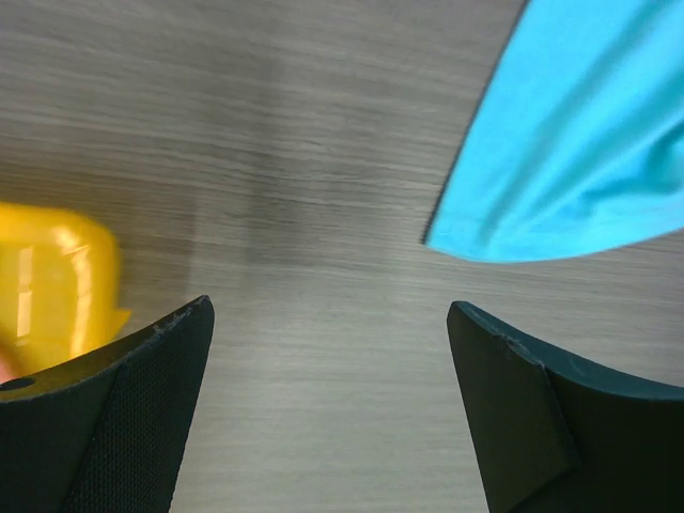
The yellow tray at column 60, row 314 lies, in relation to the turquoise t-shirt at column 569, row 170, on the left side of it in the image.
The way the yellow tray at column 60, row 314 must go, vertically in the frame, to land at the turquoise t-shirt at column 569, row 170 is up.
